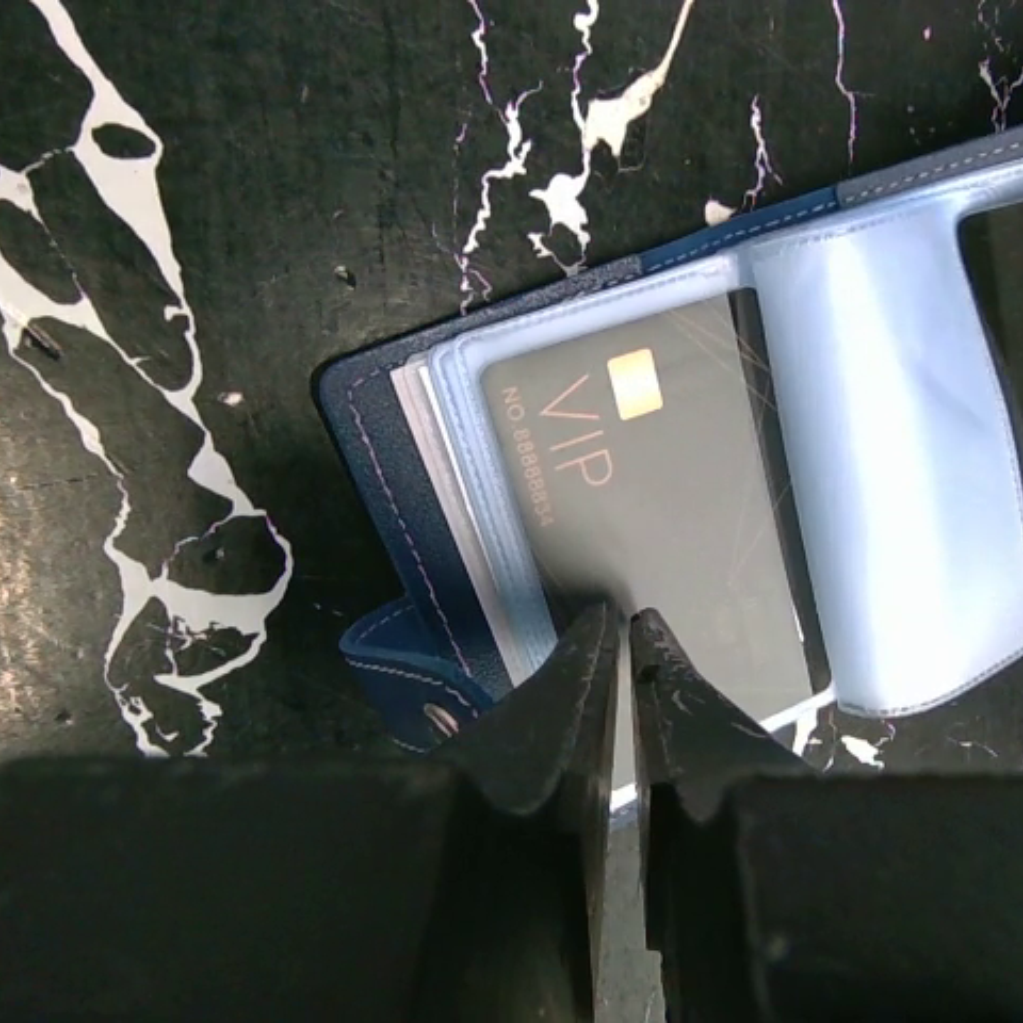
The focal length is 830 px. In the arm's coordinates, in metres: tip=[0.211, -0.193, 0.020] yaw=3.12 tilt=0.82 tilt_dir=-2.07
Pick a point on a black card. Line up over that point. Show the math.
Black card: pixel (661, 512)
Where the gripper would land: (621, 627)
Offset right in the image ≈ 0.009 m
Offset up in the image ≈ 0.019 m
Image right, in the arm's axes = (cos(yaw), sin(yaw)) = (cos(3.12), sin(3.12)) = (-1.000, 0.022)
Image up, in the arm's axes = (-sin(yaw), cos(yaw)) = (-0.022, -1.000)
Move = offset right × image right + offset up × image up = 0.009 × (-1.000, 0.022) + 0.019 × (-0.022, -1.000) = (-0.009, -0.019) m
New position = tip + move = (0.211, -0.193) + (-0.009, -0.019) = (0.202, -0.212) m
Distance to move = √((-0.009)² + (-0.019)²) = 0.021 m
Lined up before the move (within 0.02 m)? 0.021 ≥ 0.02, so no
